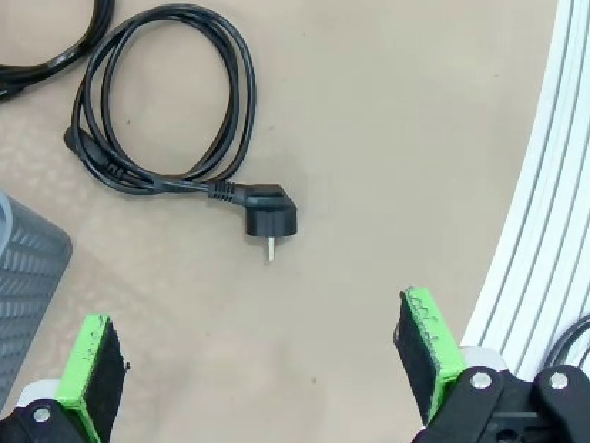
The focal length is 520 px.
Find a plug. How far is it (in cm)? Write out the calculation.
Location: (270, 220)
Edges: (245, 221), (281, 188)
Apparent size = sqrt((281 - 245)^2 + (221 - 188)^2) = 49 px
Physical size: about 3.5 cm
Depth = focal length * physical size / apparent size = 520 * 3.5 / 49 = 37.1 cm
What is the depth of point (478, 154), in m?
0.40
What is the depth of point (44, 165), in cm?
40.1
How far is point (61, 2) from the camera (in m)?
0.44
